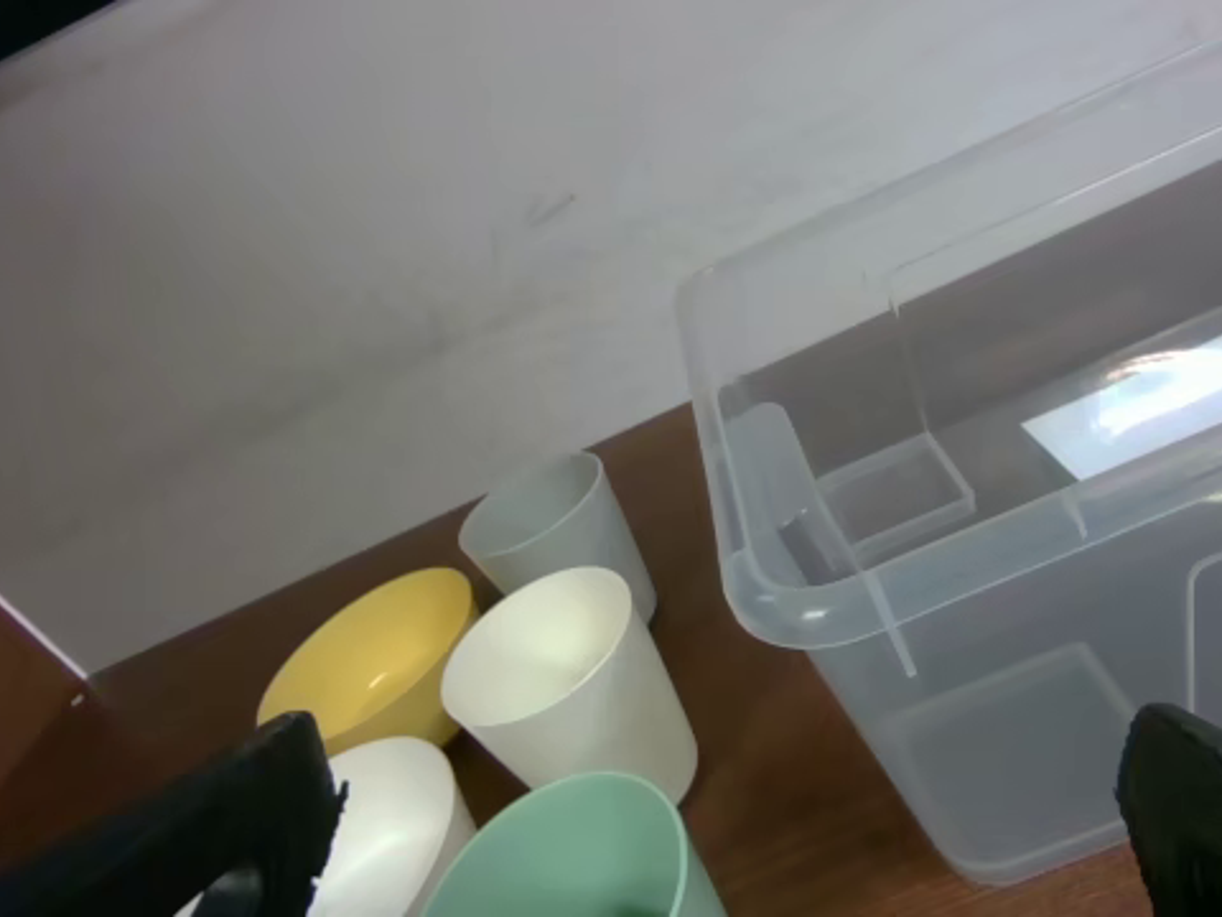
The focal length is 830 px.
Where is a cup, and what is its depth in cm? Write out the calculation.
Position in the image: (589, 717)
Edges: (486, 746), (661, 665)
Size in the image = √((661 − 486)² + (746 − 665)²) = 193 px
Real size ≈ 6.4 cm
Distance = focal length × real size ÷ size in the image = 830 × 6.4 ÷ 193 = 27.5 cm
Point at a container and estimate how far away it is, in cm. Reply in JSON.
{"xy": [1121, 385], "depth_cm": 41.0}
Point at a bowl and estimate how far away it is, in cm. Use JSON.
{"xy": [362, 673], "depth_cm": 45.3}
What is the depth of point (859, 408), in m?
0.427
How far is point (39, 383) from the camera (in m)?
0.567
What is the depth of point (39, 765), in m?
0.562
